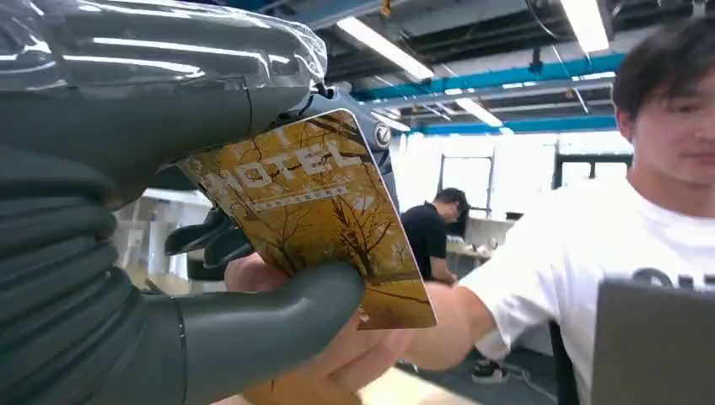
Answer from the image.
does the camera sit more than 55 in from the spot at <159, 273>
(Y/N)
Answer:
N
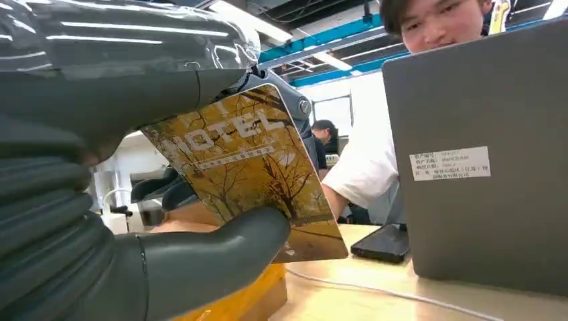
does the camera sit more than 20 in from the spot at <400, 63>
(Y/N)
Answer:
N
